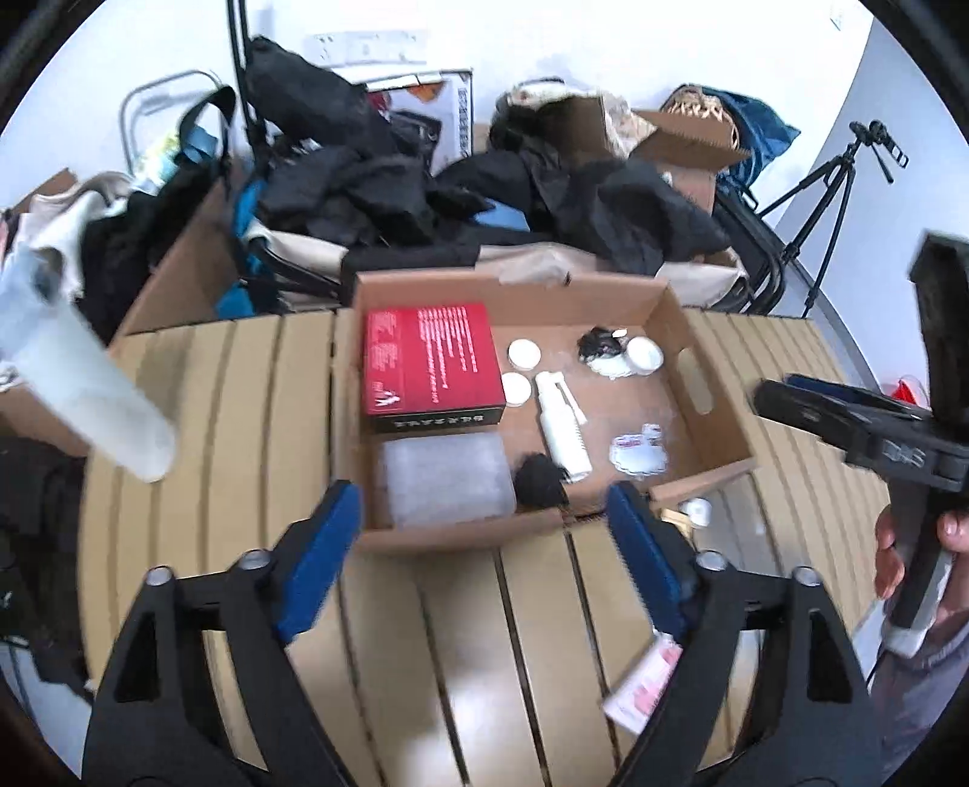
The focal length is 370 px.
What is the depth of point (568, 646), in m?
0.219
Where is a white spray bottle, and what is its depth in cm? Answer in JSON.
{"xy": [561, 424], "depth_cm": 29.2}
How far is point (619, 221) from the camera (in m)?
0.397
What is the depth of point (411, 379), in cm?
27.7
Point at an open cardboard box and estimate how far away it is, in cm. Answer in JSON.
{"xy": [715, 388], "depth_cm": 28.9}
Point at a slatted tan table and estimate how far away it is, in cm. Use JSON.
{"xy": [200, 424], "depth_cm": 26.4}
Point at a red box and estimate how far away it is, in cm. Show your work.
Location: (430, 358)
Edge pixels: (362, 372), (498, 362)
Size in pixels = √((498 − 362)² + (372 − 362)²) = 136 px
Actual size ≈ 10.6 cm
Distance = focal length × actual size ÷ size in pixels = 370 × 10.6 ÷ 136 = 28.8 cm
